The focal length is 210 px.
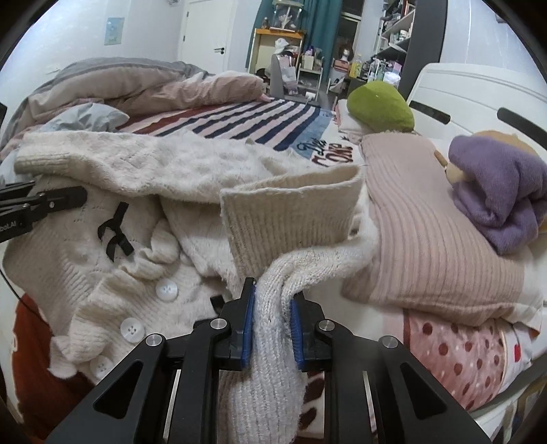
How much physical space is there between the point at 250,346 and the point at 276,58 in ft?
7.309

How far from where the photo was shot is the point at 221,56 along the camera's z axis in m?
2.423

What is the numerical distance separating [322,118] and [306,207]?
1.025 metres

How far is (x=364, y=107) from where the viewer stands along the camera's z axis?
0.691 meters

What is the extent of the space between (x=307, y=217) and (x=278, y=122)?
2.431 feet

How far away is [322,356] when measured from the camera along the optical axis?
63 millimetres

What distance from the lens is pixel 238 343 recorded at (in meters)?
0.069

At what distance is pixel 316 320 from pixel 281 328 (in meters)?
0.016

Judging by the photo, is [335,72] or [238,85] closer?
[238,85]

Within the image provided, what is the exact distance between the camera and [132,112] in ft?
2.020

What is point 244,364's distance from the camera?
6.3 cm

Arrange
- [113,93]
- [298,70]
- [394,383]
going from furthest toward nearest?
[298,70], [113,93], [394,383]

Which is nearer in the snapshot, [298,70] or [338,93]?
[338,93]

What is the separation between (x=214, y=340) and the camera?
0.068m

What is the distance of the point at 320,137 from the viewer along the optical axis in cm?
68.8

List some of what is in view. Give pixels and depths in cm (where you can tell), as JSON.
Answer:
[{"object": "folded purple cloth", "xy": [503, 191]}, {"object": "ribbed cuff", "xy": [291, 218], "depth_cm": 12.7}, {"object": "cream cardigan", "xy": [113, 239]}, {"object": "pink ribbed pillow", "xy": [427, 239]}]

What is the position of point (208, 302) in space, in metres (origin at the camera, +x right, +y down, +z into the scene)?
(-0.059, 0.070, 0.190)

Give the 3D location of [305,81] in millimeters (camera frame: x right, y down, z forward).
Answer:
(517, -2119, 2394)
